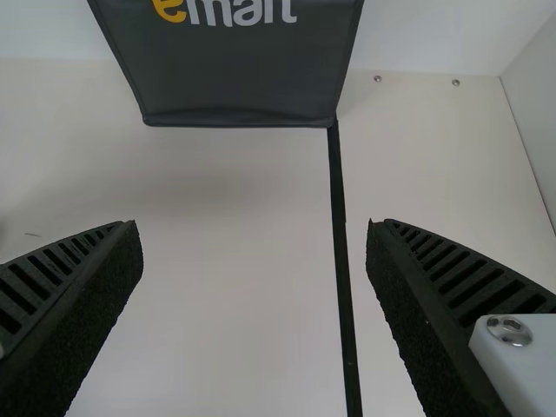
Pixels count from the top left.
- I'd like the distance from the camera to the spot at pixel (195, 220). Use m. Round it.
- approx. 0.46 m
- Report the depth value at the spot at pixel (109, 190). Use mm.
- approx. 477 mm
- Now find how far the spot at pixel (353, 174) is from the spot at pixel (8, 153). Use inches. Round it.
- approx. 20 in
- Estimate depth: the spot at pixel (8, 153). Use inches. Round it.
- approx. 19 in
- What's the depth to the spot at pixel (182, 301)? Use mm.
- approx. 418 mm
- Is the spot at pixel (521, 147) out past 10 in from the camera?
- yes
